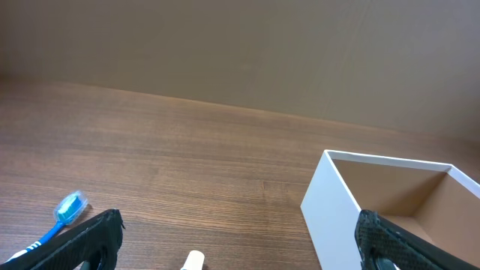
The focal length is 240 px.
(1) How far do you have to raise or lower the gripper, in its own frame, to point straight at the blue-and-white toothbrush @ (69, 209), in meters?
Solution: You'd move 0.115 m down.
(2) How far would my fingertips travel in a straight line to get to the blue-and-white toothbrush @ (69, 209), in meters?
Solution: I'd put it at 0.253 m.
